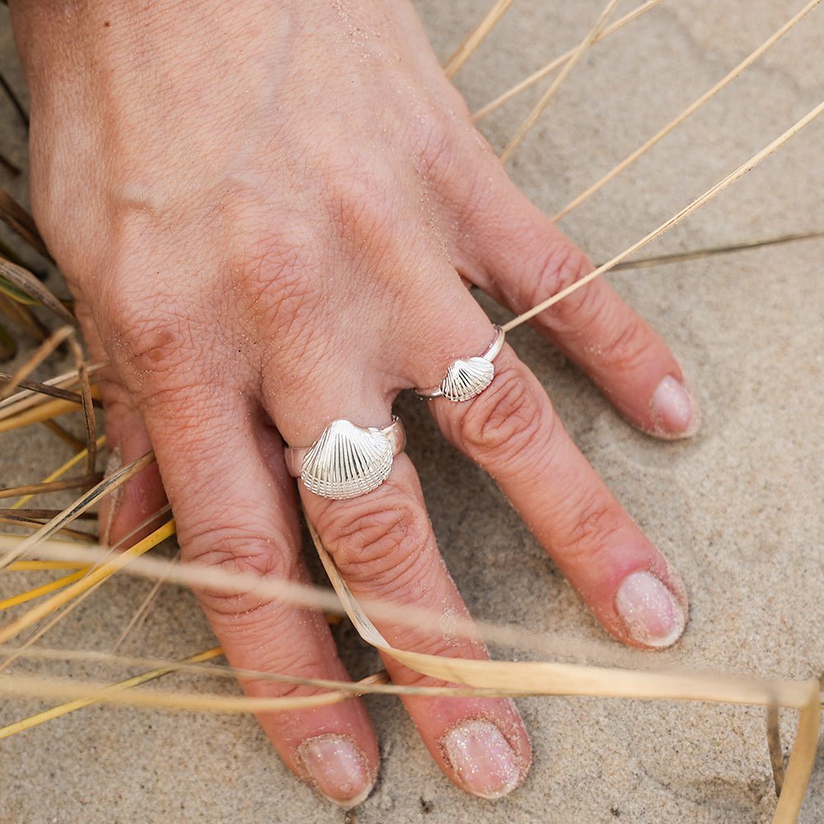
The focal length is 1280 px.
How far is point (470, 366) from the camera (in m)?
0.221
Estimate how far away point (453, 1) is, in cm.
28.8
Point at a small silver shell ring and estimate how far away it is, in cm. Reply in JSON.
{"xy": [347, 459], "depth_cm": 21.5}
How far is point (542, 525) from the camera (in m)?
0.223
